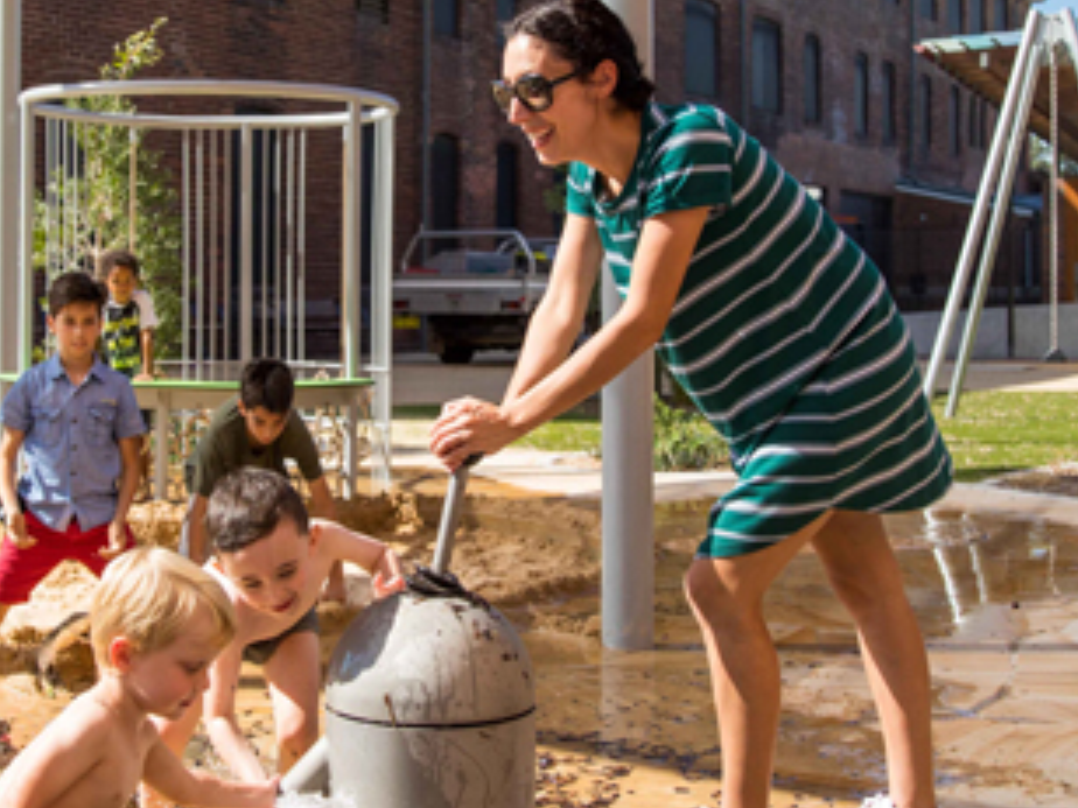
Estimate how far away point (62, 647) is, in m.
5.219
